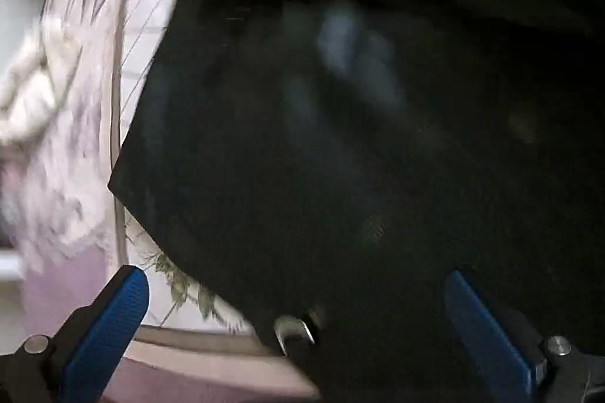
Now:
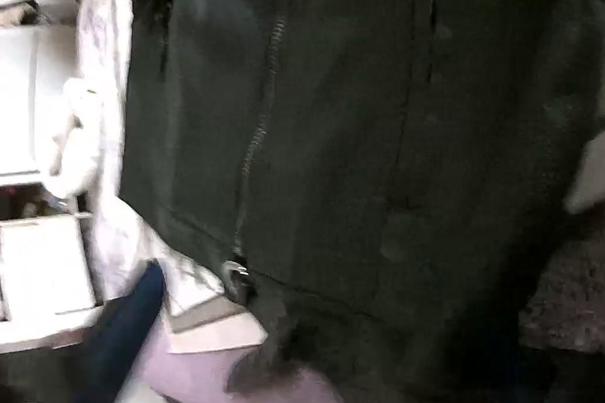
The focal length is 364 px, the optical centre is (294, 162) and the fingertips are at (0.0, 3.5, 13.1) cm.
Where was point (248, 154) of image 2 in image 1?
[355, 237]
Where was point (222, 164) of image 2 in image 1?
[313, 230]
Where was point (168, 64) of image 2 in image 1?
[228, 72]
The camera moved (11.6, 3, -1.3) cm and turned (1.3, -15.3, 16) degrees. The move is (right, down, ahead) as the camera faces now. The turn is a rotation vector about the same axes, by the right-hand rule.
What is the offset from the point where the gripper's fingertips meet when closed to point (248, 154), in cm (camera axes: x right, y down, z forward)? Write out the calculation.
Match in image 1: (355, 237)
Lens distortion: small
Without the rotation = (355, 237) rotated by (-1.3, 15.3, -16) degrees = (484, 217)
Shift in x = 484 - 248 = 236 px
Pixels from centre = 484 - 294 = 190 px
Depth = (focal length * move right - pixels from centre * move ahead) / shift = (364 * 11.6 - 190 * (-1.3)) / 236 = (4222.4 - (-247)) / 236 = 4469.4 / 236 = 18.9 cm
Right of the camera = (x - centre x) * depth / focal length = (248 - 294) * 18.9 / 364 = -2.4 cm
Down from the camera = (y - centre y) * depth / focal length = (154 - 162) * 18.9 / 364 = -0.4 cm
Offset = (right, down, depth) - fingertips = (-2.4, -0.4, 18.9) - (0.0, 3.5, 13.1) = (-2.4, -3.9, 5.8) cm
Between the fingers? no
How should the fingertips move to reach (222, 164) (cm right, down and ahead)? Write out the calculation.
Match in image 1: (313, 230)
Lens distortion: small
Without the rotation = (313, 230) rotated by (-1.3, 15.3, -16) degrees = (434, 220)
Shift in x = 434 - 222 = 212 px
Pixels from centre = 434 - 294 = 140 px
Depth = (focal length * move right - pixels from centre * move ahead) / shift = (364 * 11.6 - 140 * (-1.3)) / 212 = (4222.4 - (-182)) / 212 = 4404.4 / 212 = 20.8 cm
Right of the camera = (x - centre x) * depth / focal length = (222 - 294) * 20.8 / 364 = -4.1 cm
Down from the camera = (y - centre y) * depth / focal length = (164 - 162) * 20.8 / 364 = 0.1 cm
Offset = (right, down, depth) - fingertips = (-4.1, 0.1, 20.8) - (0.0, 3.5, 13.1) = (-4.1, -3.4, 7.7) cm
Between the fingers? no
